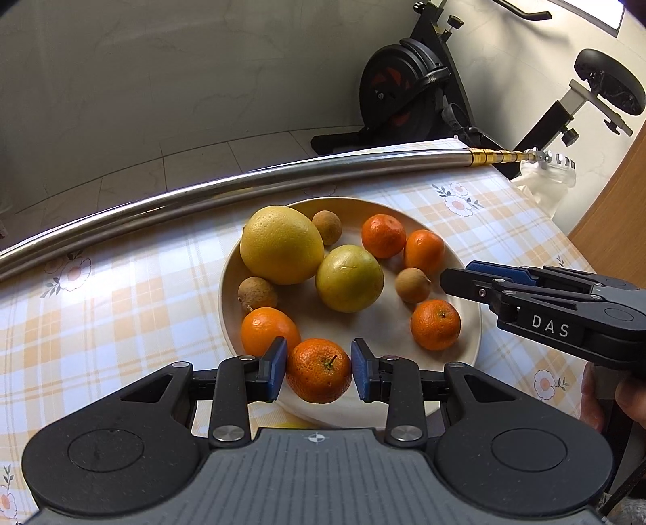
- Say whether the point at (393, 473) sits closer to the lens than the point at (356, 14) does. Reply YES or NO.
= YES
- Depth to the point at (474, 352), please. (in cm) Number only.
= 18.8
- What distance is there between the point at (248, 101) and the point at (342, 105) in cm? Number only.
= 46.3
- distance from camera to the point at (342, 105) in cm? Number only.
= 130.0
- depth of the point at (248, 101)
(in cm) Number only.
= 110.5
